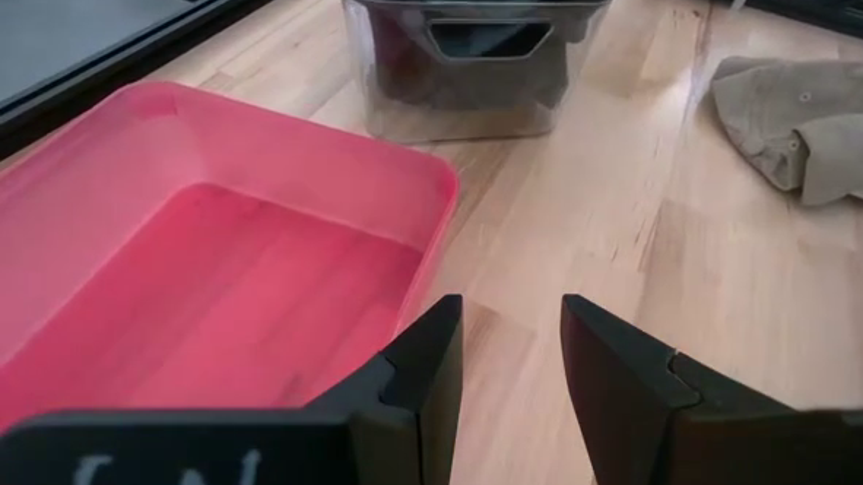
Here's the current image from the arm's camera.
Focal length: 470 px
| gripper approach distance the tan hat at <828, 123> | 10.2 in |
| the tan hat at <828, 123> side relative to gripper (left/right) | right |
